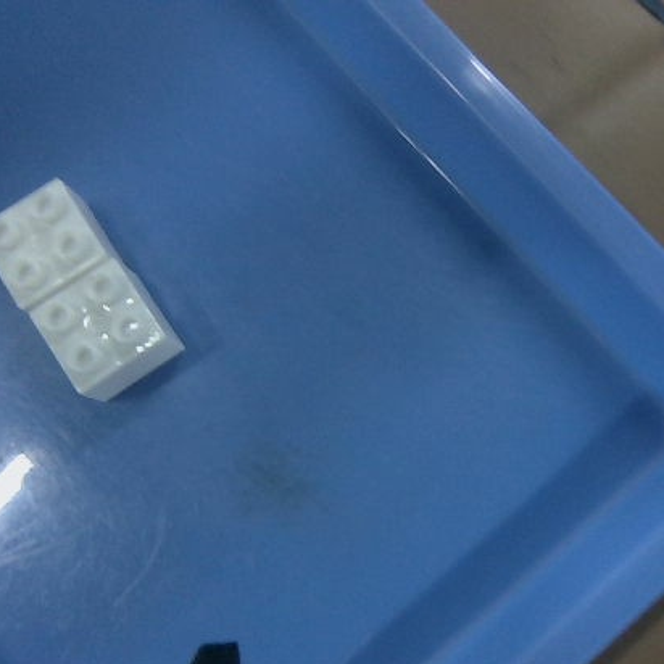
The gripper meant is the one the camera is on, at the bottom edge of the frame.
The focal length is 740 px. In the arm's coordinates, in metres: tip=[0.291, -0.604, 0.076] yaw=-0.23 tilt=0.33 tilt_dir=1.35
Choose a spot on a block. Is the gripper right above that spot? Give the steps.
Block: at (92, 310)
Where the gripper would land: (452, 631)
Gap right in the picture ≈ -0.111 m
Gap up in the picture ≈ 0.100 m
Picture right, in the arm's axes = (cos(yaw), sin(yaw)) = (cos(-0.23), sin(-0.23)) = (0.974, -0.228)
Picture up, in the arm's axes = (-sin(yaw), cos(yaw)) = (0.228, 0.974)
Move = gap right × picture right + gap up × picture up = -0.111 × (0.974, -0.228) + 0.100 × (0.228, 0.974) = (-0.085, 0.123) m
Goal = tip + move = (0.291, -0.604) + (-0.085, 0.123) = (0.206, -0.481) m
Length of the move = √((-0.085)² + 0.123²) = 0.150 m
Lined up (within 0.02 m)? 0.150 ≥ 0.02, so no
